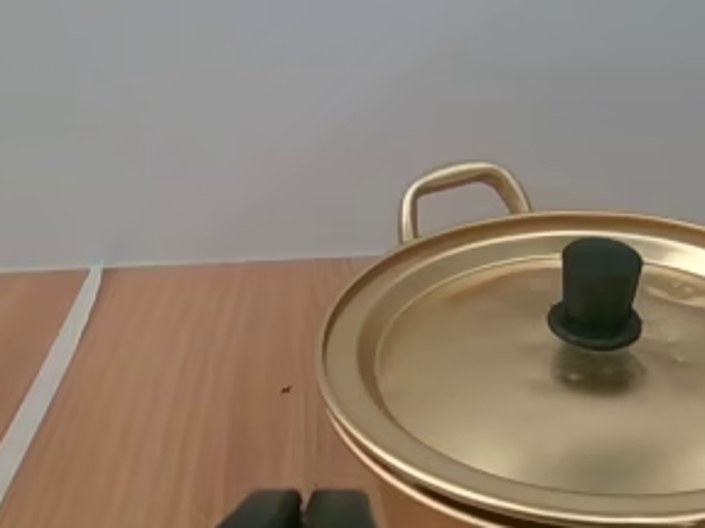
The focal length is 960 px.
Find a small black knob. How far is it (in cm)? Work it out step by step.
Location: (598, 320)
Opposite edges: (593, 349), (597, 239)
Apparent size = sqrt((597 - 593)**2 + (349 - 239)**2) = 110 px
Physical size ~ 3.2 cm
Depth = focal length * physical size / apparent size = 960 * 3.2 / 110 = 27.9 cm
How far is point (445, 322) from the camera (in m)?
0.308
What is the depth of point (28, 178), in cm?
47.7
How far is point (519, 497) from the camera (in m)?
0.231
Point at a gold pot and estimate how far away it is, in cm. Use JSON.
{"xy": [607, 413], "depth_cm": 25.7}
